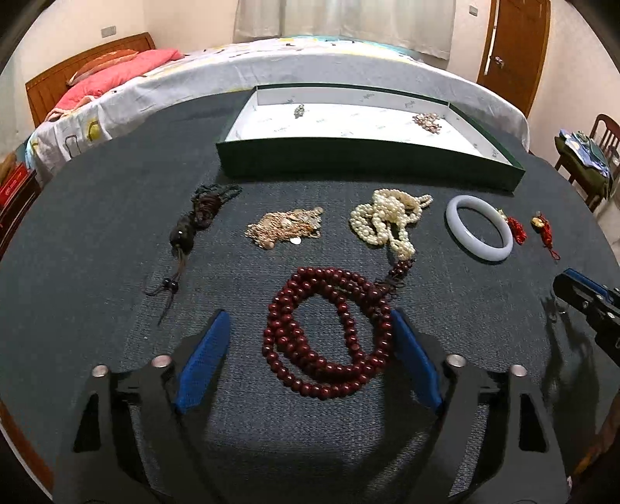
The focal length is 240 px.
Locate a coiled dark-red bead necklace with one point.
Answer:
[329, 333]

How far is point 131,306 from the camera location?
0.119 metres

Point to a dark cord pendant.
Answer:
(193,224)

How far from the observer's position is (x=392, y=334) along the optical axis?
108 mm

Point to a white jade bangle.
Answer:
(479,227)

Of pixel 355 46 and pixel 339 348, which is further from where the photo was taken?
pixel 355 46

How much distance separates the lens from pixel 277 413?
0.091 metres

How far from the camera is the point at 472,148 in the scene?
264 millimetres

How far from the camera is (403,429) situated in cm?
8.4

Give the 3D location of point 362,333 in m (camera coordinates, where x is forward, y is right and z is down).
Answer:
(0.116, 0.027, 0.043)

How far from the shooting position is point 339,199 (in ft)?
0.587

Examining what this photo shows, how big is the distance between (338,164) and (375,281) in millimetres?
107

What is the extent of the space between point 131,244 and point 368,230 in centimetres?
17.9

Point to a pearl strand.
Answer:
[388,221]

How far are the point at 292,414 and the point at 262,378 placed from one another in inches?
0.90

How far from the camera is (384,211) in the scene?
15.5 centimetres

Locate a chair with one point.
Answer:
[571,159]

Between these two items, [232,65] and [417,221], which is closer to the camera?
[417,221]

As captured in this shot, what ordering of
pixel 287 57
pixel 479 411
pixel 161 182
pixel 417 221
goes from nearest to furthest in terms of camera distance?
pixel 479 411 < pixel 417 221 < pixel 161 182 < pixel 287 57

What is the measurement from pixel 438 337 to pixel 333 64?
22.02 inches

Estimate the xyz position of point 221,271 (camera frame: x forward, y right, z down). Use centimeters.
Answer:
(13.8, -5.4, 1.3)

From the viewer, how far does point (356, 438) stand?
83 mm
